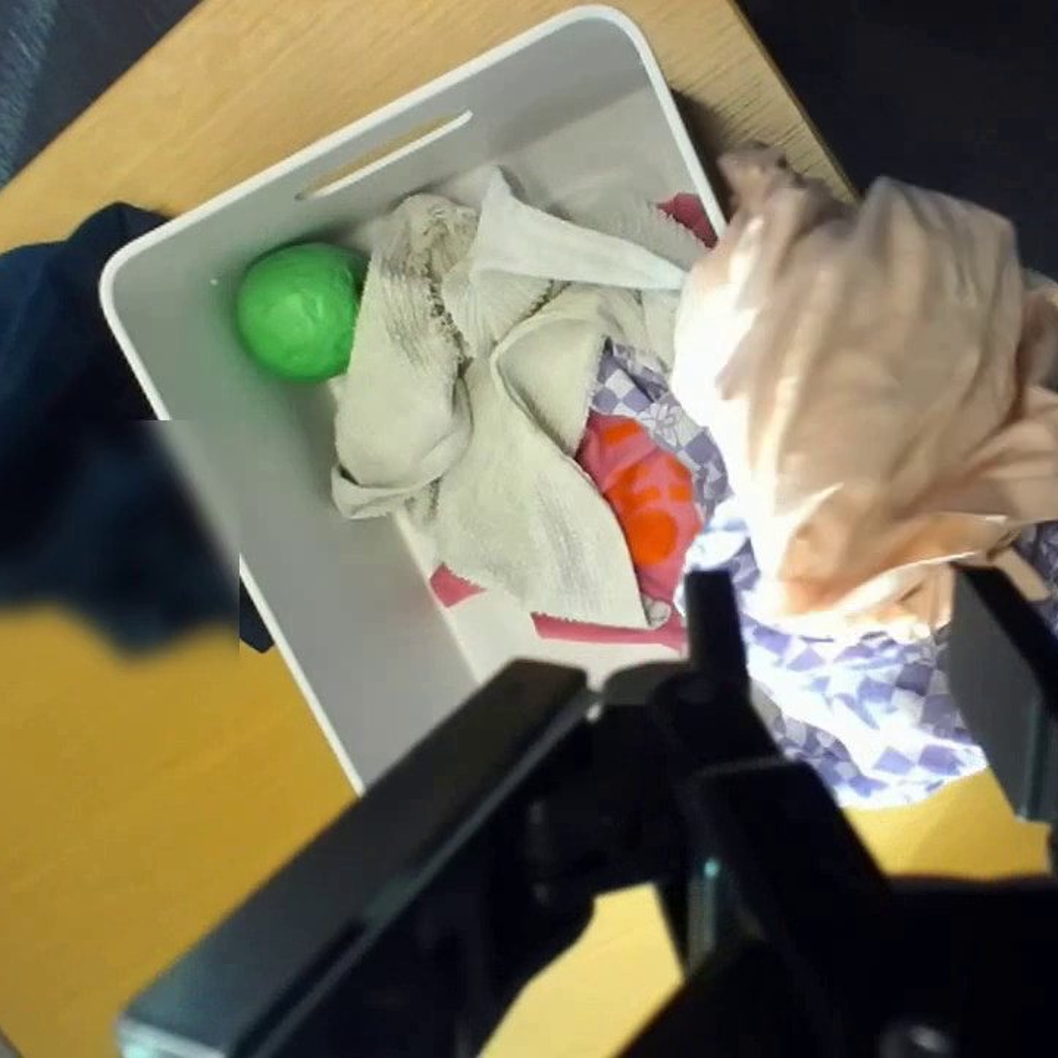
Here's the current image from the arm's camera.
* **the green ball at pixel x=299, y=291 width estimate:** 7 centimetres
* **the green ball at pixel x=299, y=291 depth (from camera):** 59 centimetres
